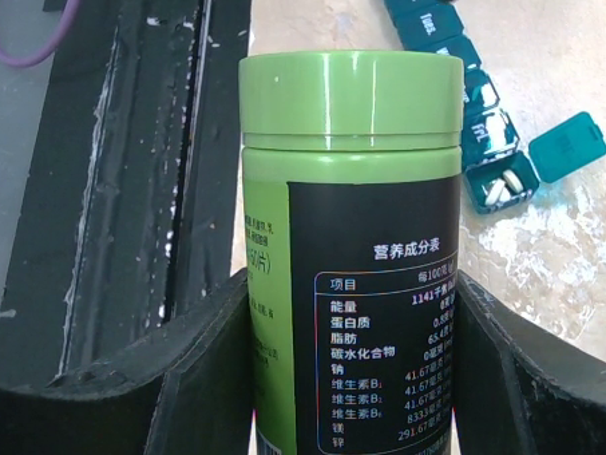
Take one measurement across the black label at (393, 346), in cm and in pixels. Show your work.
Actual size ≈ 3.5 cm
Opposite edges: (294, 349), (451, 345)
Apparent size = sqrt((451 - 294)^2 + (349 - 345)^2) = 157 px
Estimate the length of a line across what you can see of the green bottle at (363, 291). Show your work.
Actual size ≈ 4.4 cm
Opposite edges: (249, 291), (454, 291)
Apparent size = 454 - 249 = 205 px
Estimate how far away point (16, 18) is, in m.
0.409
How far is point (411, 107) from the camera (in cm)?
9.9
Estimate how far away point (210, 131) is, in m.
0.369
